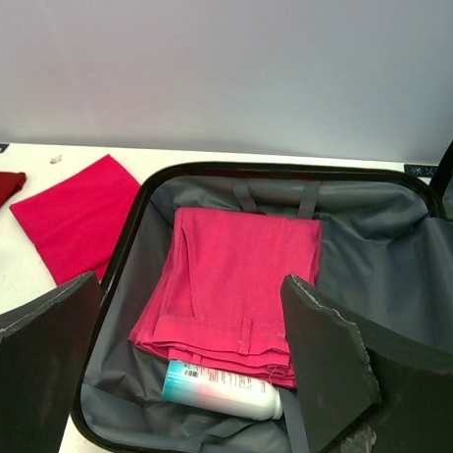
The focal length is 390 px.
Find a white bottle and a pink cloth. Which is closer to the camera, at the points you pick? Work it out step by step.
White bottle: at (197, 386), depth ≈ 42.7 cm
Pink cloth: at (212, 314), depth ≈ 50.6 cm
Comparison: 42.7 < 50.6
Closer to the camera: white bottle
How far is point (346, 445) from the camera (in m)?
0.083
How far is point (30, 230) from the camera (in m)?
0.702
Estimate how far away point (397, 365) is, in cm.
6.5
